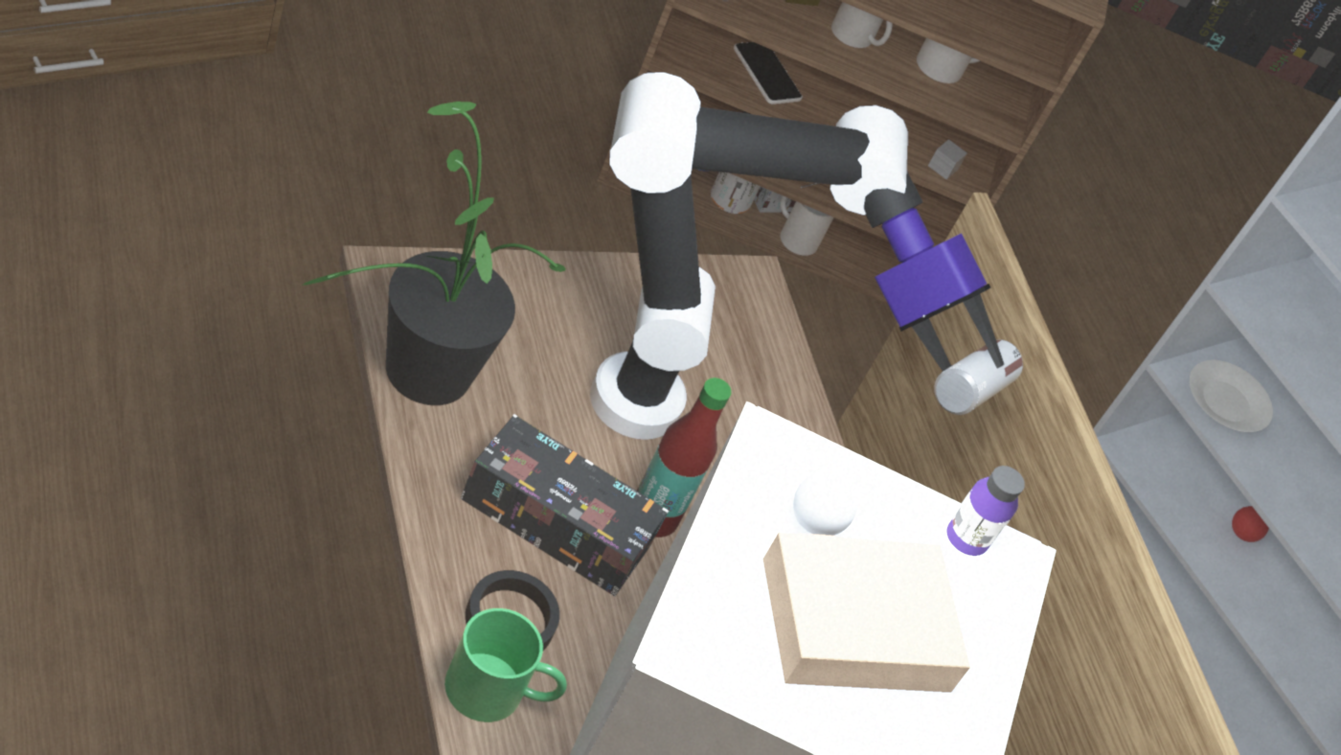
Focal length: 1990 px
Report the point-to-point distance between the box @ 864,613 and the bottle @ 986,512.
about 0.16 m
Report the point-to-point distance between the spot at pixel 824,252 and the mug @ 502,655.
about 1.99 m
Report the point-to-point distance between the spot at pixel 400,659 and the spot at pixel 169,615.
about 0.35 m
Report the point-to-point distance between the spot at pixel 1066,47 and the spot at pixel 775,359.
about 1.33 m
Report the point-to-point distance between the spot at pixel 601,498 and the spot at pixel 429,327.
about 0.26 m
